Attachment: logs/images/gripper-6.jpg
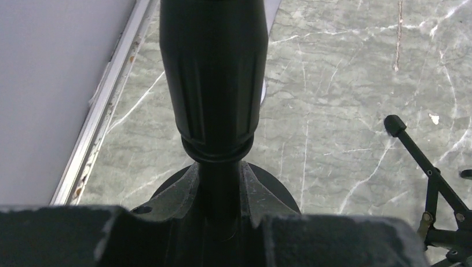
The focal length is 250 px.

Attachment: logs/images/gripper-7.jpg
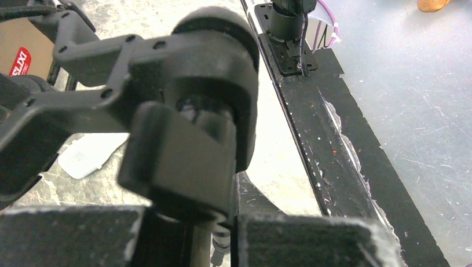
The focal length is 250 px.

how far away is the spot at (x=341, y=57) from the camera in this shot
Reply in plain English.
From where the picture was taken, the spot at (x=341, y=57) is about 46.6 cm away.

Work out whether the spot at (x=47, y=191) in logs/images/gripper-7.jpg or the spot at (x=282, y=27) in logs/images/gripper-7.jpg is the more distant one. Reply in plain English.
Ranking the spot at (x=47, y=191) in logs/images/gripper-7.jpg and the spot at (x=282, y=27) in logs/images/gripper-7.jpg by depth, the farther comes out as the spot at (x=282, y=27) in logs/images/gripper-7.jpg.

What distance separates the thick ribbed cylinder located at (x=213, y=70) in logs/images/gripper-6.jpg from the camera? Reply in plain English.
The distance between the lens and the thick ribbed cylinder located at (x=213, y=70) in logs/images/gripper-6.jpg is 6.6 cm.

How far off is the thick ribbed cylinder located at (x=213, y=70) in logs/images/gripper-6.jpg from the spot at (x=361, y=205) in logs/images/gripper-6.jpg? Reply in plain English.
A straight line from the spot at (x=361, y=205) in logs/images/gripper-6.jpg to the thick ribbed cylinder located at (x=213, y=70) in logs/images/gripper-6.jpg would be 22.6 cm long.

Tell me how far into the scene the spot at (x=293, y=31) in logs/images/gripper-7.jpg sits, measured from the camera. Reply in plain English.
The spot at (x=293, y=31) in logs/images/gripper-7.jpg is at a depth of 44.8 cm.

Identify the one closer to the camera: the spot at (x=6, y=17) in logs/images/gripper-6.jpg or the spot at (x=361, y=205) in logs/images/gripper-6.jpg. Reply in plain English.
Comparing the spot at (x=6, y=17) in logs/images/gripper-6.jpg and the spot at (x=361, y=205) in logs/images/gripper-6.jpg, the smaller distance from the camera belongs to the spot at (x=6, y=17) in logs/images/gripper-6.jpg.

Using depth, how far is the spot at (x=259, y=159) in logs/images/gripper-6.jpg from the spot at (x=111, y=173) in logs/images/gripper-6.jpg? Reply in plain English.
The spot at (x=111, y=173) in logs/images/gripper-6.jpg lies at a distance from the spot at (x=259, y=159) in logs/images/gripper-6.jpg of about 13.5 cm.

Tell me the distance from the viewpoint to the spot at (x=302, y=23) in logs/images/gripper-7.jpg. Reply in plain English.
The camera sees the spot at (x=302, y=23) in logs/images/gripper-7.jpg at a depth of 44.1 cm.

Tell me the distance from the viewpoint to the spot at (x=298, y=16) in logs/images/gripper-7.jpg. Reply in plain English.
The spot at (x=298, y=16) in logs/images/gripper-7.jpg has a depth from the camera of 42.2 cm.

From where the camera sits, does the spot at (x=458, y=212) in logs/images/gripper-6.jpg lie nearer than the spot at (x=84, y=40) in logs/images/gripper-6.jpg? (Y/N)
Y

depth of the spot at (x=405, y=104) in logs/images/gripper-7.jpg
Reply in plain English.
Measured from the camera, the spot at (x=405, y=104) in logs/images/gripper-7.jpg is 41.6 cm away.

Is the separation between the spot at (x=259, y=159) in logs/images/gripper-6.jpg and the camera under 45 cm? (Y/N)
Y

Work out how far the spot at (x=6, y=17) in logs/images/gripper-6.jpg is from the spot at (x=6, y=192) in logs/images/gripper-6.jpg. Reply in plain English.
The spot at (x=6, y=17) in logs/images/gripper-6.jpg and the spot at (x=6, y=192) in logs/images/gripper-6.jpg are 12.6 cm apart.

